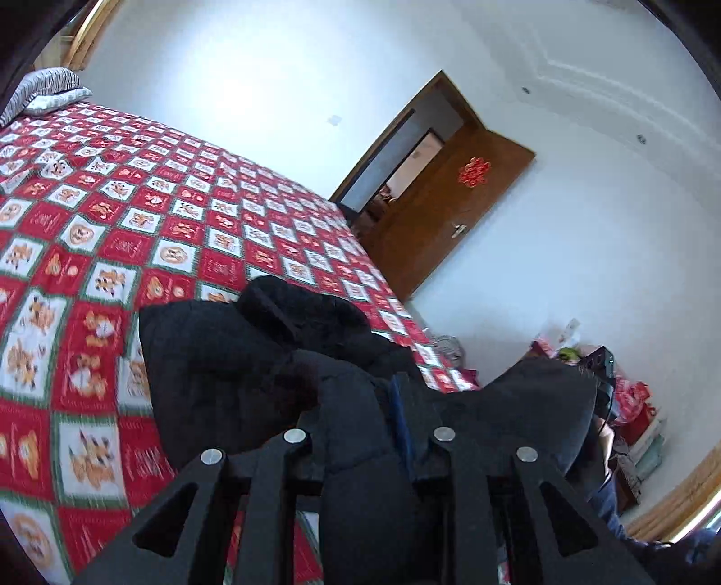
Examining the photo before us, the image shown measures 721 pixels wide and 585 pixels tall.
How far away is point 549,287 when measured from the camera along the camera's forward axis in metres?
1.61

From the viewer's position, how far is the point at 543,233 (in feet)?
5.57

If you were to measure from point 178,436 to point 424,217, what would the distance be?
2.54 metres

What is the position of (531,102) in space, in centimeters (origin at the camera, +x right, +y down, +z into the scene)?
(167.9, -206.7, 180.6)

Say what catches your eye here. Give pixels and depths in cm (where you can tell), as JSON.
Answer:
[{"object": "open wooden door", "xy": [450, 216], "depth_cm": 224.2}, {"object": "black padded jacket", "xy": [235, 360]}]

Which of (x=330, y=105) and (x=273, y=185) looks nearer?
(x=273, y=185)

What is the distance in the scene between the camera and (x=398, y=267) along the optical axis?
2520mm

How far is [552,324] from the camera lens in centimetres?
155.1

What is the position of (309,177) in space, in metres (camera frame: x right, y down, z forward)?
(-0.443, -1.073, 2.060)

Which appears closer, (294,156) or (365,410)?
(365,410)

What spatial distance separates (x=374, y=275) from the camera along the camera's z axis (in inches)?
37.58

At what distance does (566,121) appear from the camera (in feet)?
5.10

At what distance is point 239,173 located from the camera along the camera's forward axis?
87.9 cm

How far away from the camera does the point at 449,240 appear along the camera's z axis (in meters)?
2.22

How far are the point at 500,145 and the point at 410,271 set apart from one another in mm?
1496

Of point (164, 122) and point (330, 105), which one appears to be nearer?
point (164, 122)

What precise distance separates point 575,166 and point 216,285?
250.5 cm

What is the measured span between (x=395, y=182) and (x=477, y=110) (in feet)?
6.95
